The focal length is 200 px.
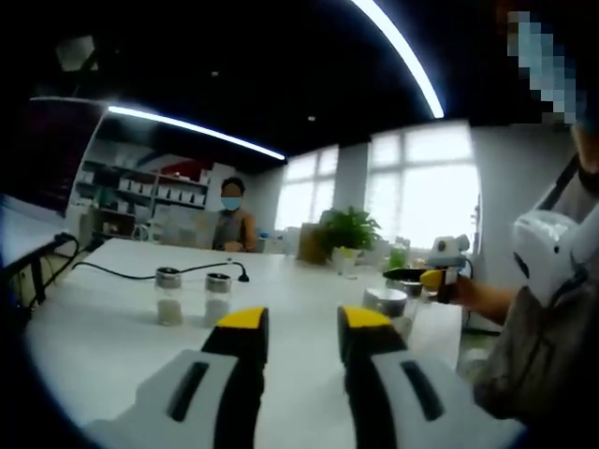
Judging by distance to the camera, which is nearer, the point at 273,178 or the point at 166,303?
the point at 166,303

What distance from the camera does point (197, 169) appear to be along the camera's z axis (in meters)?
4.538

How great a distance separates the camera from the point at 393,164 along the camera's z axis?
2.644 metres

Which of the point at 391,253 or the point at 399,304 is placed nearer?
the point at 399,304

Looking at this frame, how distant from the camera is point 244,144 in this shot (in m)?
3.684

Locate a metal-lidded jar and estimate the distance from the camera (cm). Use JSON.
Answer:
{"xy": [386, 301], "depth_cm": 19.5}

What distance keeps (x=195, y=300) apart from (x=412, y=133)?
10.464 feet

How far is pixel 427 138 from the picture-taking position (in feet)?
7.364

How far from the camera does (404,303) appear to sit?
194 mm

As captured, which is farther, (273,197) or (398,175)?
(273,197)

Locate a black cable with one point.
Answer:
[134,277]

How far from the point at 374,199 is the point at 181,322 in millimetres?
2910

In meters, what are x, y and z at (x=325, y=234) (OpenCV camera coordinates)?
(0.131, 0.077, 1.184)

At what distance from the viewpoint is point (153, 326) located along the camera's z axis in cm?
21.0

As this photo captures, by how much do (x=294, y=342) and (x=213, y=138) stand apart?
5118 mm

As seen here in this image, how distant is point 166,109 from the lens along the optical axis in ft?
8.993

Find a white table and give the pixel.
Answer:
(112, 337)

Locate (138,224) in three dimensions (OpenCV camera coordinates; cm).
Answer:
(-277.6, 5.8, 243.5)

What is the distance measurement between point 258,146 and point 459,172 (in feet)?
12.020

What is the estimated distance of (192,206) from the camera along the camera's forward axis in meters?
4.403
